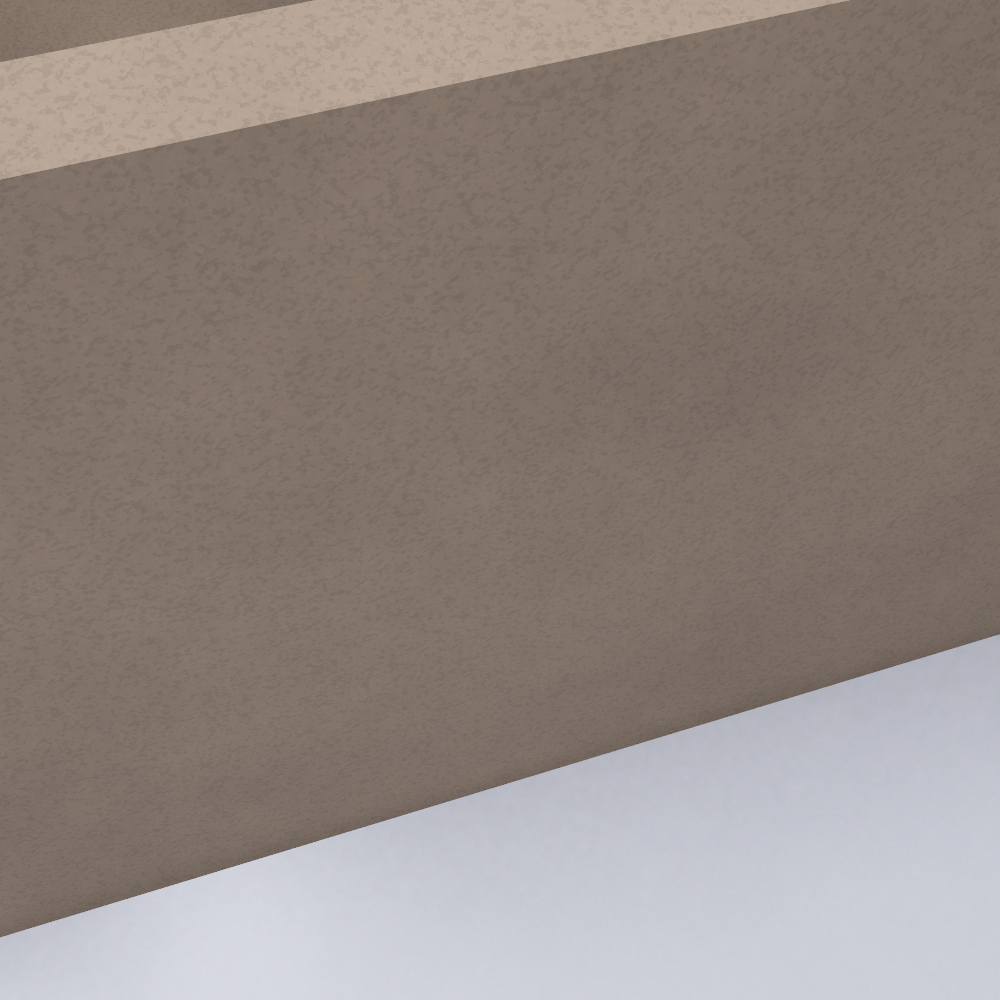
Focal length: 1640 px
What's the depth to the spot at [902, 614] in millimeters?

286

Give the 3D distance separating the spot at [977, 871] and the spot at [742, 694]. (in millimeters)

50

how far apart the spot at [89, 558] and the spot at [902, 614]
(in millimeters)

153

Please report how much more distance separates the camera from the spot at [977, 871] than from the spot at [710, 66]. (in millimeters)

132

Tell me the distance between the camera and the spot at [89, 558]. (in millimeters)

188

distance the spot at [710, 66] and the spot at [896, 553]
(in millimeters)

128

